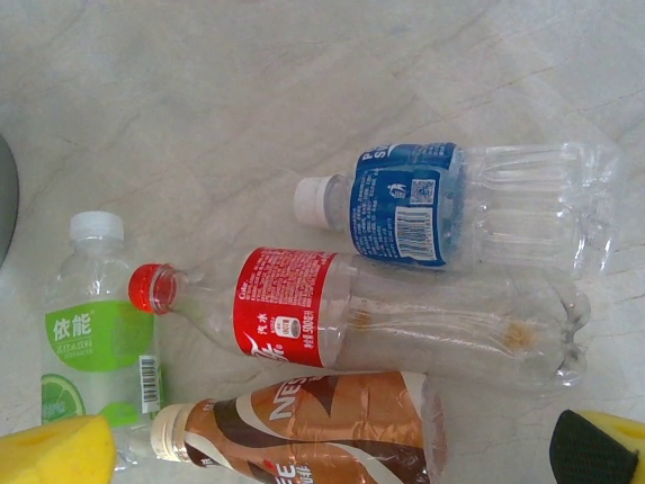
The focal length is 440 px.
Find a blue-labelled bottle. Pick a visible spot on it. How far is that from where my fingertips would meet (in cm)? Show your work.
Where the fingertips would meet: at (332, 436), depth ≈ 9.3 cm
Blue-labelled bottle: at (441, 205), depth ≈ 20.4 cm
Ahead = object depth − fingertip depth = 20.4 − 9.3 = 11.1 cm
Right of the fingertips ≈ 5.2 cm
Down from the fingertips ≈ -6.5 cm
Distance = √(ahead² + right² + down²) = √(11.1² + 5.2² + (-6.5)²) = 13.9 cm
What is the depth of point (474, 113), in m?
0.273
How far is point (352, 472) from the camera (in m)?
0.194
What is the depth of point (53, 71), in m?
0.382
